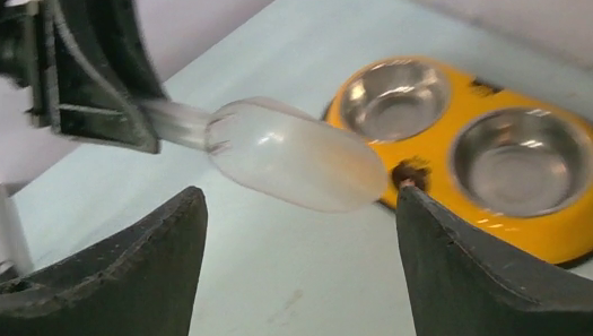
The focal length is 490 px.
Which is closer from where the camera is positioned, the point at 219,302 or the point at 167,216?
the point at 167,216

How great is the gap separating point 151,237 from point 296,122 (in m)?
0.193

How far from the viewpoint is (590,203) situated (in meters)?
0.453

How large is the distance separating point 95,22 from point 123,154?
1.551 ft

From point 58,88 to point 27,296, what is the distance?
0.978 ft

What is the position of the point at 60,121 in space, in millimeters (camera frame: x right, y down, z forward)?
(-167, -33, 343)

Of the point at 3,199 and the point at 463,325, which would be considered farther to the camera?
the point at 3,199

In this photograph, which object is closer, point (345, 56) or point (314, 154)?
point (314, 154)

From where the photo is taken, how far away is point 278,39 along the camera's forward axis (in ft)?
2.766

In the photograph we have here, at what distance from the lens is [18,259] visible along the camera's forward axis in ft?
2.365

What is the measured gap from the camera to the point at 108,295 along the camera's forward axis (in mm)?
79

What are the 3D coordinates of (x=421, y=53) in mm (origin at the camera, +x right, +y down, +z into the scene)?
(184, -168, 704)

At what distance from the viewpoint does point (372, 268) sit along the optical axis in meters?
0.532

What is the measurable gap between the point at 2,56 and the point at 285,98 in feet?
1.466

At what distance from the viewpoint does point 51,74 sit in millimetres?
328

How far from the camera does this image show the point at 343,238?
56.7cm

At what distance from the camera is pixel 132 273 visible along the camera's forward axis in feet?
0.291

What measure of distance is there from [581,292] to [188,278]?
0.091 m

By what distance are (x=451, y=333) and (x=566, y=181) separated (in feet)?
1.542

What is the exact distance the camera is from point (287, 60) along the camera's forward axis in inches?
31.43

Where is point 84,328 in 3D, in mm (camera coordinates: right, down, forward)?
(-30, 23, 70)

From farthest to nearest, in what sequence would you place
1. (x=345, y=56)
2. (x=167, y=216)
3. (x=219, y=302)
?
(x=345, y=56)
(x=219, y=302)
(x=167, y=216)

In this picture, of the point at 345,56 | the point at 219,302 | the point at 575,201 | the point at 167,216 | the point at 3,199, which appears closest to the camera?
the point at 167,216
